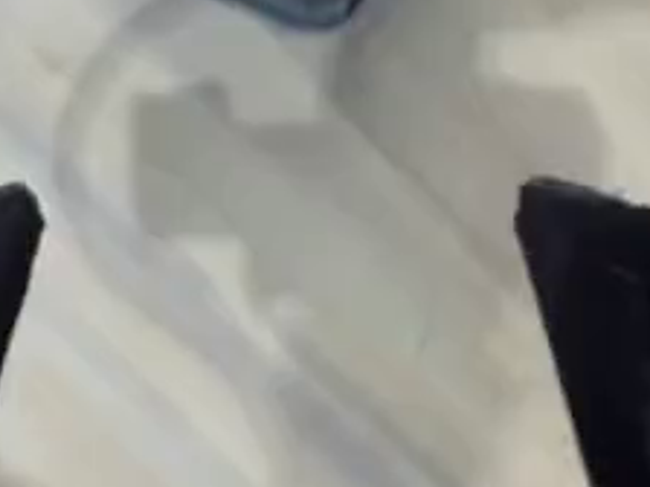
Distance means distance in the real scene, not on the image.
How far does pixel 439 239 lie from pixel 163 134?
0.128m

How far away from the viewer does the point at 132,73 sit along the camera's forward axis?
439 mm

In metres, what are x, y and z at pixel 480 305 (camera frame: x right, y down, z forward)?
(0.068, 0.027, 0.479)

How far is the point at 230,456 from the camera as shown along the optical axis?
49.5 centimetres

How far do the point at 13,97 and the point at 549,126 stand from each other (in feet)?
0.750

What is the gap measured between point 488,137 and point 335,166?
67mm

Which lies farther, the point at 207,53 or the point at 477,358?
the point at 477,358

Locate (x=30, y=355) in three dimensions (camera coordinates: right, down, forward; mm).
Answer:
(-132, 49, 474)

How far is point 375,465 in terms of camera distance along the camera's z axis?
50.0 cm

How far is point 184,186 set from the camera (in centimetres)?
45.5

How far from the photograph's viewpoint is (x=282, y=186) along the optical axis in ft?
1.503

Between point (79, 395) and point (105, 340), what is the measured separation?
1.15 inches

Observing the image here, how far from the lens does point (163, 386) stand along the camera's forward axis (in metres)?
0.483

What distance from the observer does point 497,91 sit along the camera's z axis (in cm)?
45.1

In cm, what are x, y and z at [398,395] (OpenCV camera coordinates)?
(3.3, 6.8, 49.0)

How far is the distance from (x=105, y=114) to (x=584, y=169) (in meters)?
0.207

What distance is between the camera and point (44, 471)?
19.36 inches

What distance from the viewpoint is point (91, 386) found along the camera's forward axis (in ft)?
1.578

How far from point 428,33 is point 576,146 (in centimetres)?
8.1

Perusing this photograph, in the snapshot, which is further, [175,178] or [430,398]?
[430,398]
